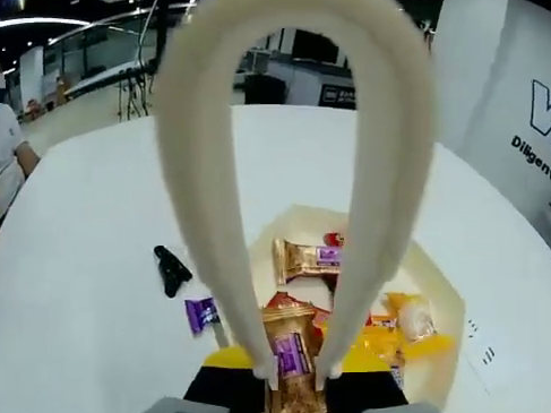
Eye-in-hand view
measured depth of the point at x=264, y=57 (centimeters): 390.7
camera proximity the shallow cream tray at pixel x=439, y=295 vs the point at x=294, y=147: shallow cream tray at pixel x=439, y=295
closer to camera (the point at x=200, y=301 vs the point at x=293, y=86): point at x=200, y=301
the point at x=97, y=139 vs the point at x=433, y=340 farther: point at x=97, y=139
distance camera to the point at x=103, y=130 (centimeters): 45.0
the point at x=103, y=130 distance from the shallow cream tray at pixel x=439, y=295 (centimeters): 69.4
